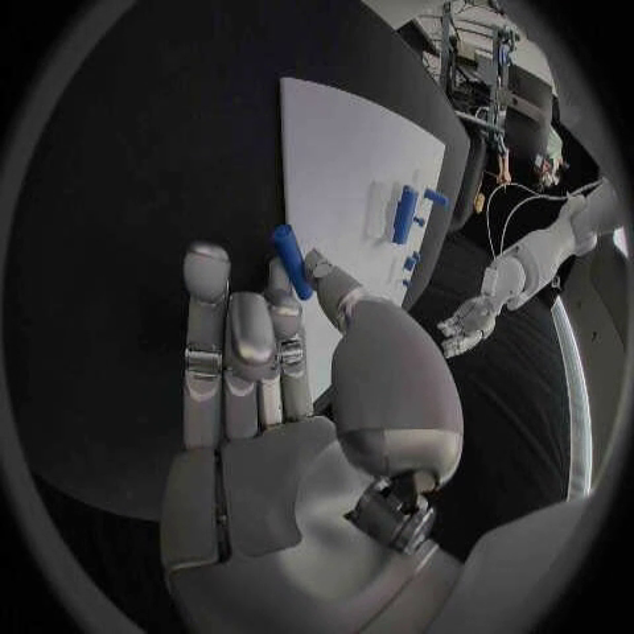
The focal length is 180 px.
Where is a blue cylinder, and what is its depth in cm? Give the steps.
Location: (406, 208)
Edges: (397, 243), (410, 188)
Apparent size = √((410 - 397)² + (243 - 188)²) = 57 px
Physical size ≈ 5.9 cm
Distance from the camera = focal length · physical size / apparent size = 180 · 5.9 / 57 = 18.6 cm
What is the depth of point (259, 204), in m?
0.11
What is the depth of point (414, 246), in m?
0.33
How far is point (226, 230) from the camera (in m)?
0.10
